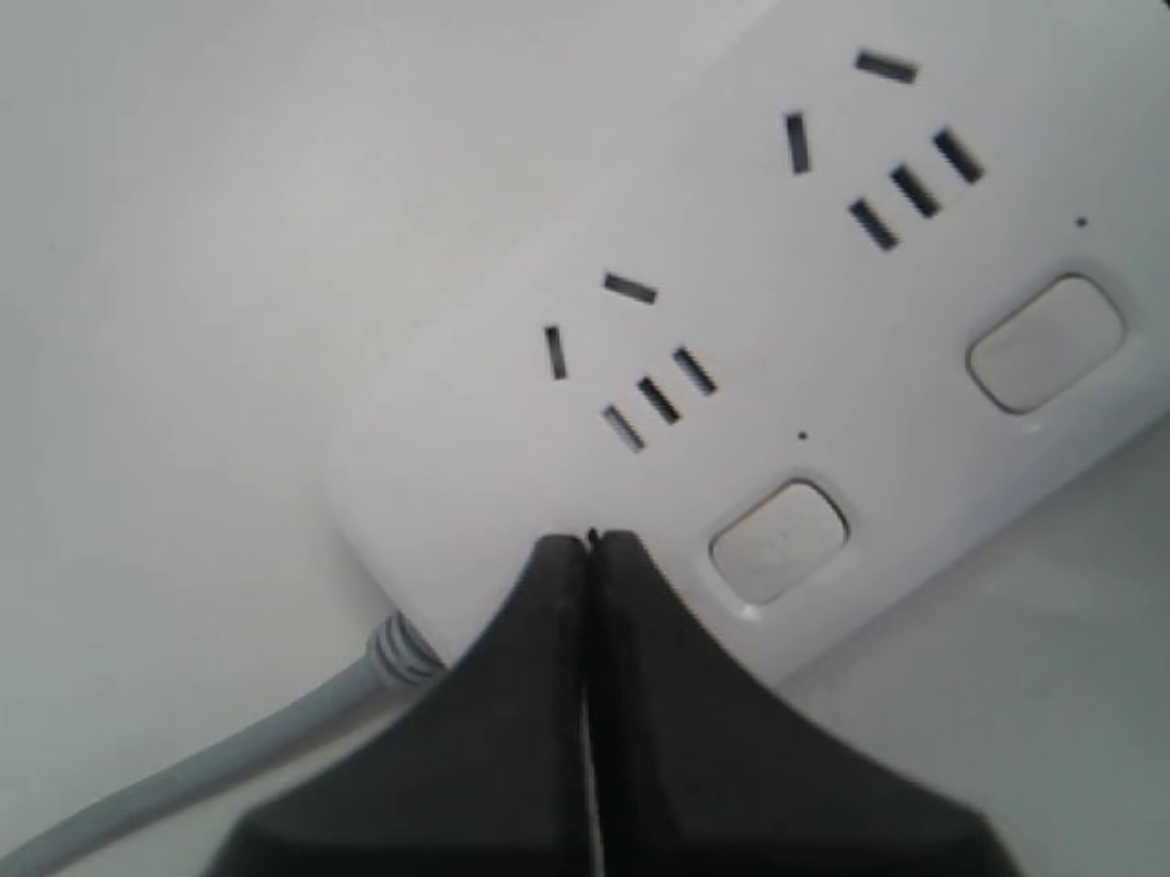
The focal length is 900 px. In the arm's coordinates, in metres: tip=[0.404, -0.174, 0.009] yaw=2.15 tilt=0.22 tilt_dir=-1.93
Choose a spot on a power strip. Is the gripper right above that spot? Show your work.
Power strip: at (860, 309)
Where the gripper would land: (615, 560)
Offset right in the image ≈ 0.032 m
Offset up in the image ≈ 0.044 m
Image right, in the arm's axes = (cos(yaw), sin(yaw)) = (cos(2.15), sin(2.15)) = (-0.547, 0.837)
Image up, in the arm's axes = (-sin(yaw), cos(yaw)) = (-0.837, -0.547)
Move = offset right · image right + offset up · image up = 0.032 · (-0.547, 0.837) + 0.044 · (-0.837, -0.547) = (-0.054, 0.003) m
Target = tip + move = (0.404, -0.174) + (-0.054, 0.003) = (0.350, -0.171) m
Length of the move = √((-0.054)² + 0.003²) = 0.054 m
Lined up (within 0.02 m)? 0.054 ≥ 0.02, so no
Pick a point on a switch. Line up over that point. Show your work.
Switch: at (794, 530)
Where the gripper would land: (615, 560)
Offset right in the image ≈ 0.026 m
Offset up in the image ≈ 0.015 m
Image right, in the arm's axes = (cos(yaw), sin(yaw)) = (cos(2.15), sin(2.15)) = (-0.547, 0.837)
Image up, in the arm's axes = (-sin(yaw), cos(yaw)) = (-0.837, -0.547)
Move = offset right · image right + offset up · image up = 0.026 · (-0.547, 0.837) + 0.015 · (-0.837, -0.547) = (-0.027, 0.014) m
Target = tip + move = (0.404, -0.174) + (-0.027, 0.014) = (0.377, -0.160) m
Length of the move = √((-0.027)² + 0.014²) = 0.030 m
Lined up to begin with (within 0.02 m)? 0.030 ≥ 0.02, so no
